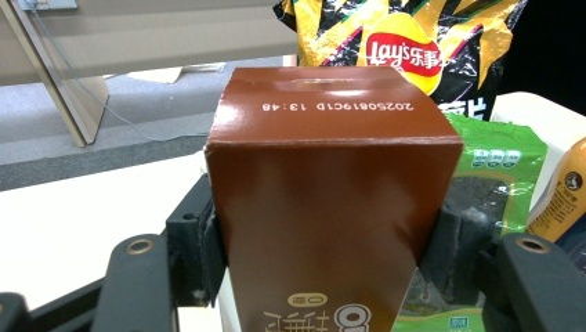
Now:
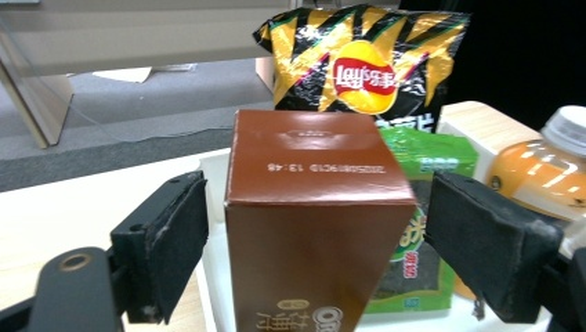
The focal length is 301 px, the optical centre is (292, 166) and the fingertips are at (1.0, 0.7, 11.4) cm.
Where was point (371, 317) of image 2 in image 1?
out of view
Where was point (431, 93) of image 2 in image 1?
[485, 73]
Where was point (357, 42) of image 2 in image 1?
[394, 14]
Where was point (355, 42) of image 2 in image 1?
[393, 14]
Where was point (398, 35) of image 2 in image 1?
[444, 6]
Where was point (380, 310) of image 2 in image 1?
[421, 328]
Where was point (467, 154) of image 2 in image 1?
[533, 145]
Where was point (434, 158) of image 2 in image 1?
[490, 150]
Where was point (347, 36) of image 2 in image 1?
[383, 8]
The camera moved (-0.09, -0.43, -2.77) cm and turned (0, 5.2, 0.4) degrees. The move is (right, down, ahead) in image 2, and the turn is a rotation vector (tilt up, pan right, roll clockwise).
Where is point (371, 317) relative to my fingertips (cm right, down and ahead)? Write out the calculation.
Match in image 1: out of view, so can't triangulate
Estimated depth ≈ 24.0 cm
Right of the camera ≈ 6.3 cm
Down from the camera ≈ 12.2 cm
From the fingertips = (right, down, depth) - fingertips = (6.3, 12.2, 24.0) - (1.0, 0.7, 11.4) = (5.3, 11.5, 12.6) cm
If I closed now, would that point be between the fingertips? no
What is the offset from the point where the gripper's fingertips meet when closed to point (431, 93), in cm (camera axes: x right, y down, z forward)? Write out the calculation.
Match in image 1: (485, 73)
Lens distortion: small
Corrected for the turn = (485, 73) rotated by (0, -5.2, -0.4) degrees = (448, 77)
Shift in x = 448 - 431 = 17 px
Pixels from centre = 448 - 292 = 156 px
Depth = (focal length × move right - pixels from centre × move ahead) / shift = (301 × (-0.09) - 156 × (-2.77)) / 17 = (-27.09 - (-432.12)) / 17 = 405.03 / 17 = 23.8 cm
Right of the camera = (x - centre x) × depth / focal length = (431 - 292) × 23.8 / 301 = 11.0 cm
Down from the camera = (y - centre y) × depth / focal length = (93 - 166) × 23.8 / 301 = -5.8 cm
From the fingertips = (right, down, depth) - fingertips = (11.0, -5.8, 23.8) - (1.0, 0.7, 11.4) = (10.0, -6.5, 12.4) cm
If I closed now, would that point be between the fingertips? no
